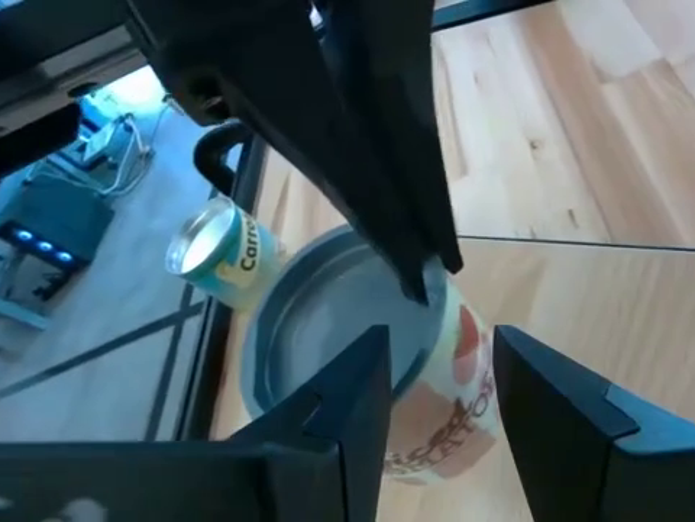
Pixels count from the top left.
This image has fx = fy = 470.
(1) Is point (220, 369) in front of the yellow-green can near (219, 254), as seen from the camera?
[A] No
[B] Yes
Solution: A
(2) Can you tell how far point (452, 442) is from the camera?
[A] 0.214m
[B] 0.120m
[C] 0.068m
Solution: B
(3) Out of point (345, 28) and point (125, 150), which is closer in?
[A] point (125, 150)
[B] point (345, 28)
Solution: B
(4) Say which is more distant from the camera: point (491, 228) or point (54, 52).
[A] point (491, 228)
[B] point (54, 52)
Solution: A
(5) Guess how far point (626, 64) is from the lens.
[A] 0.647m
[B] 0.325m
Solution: B
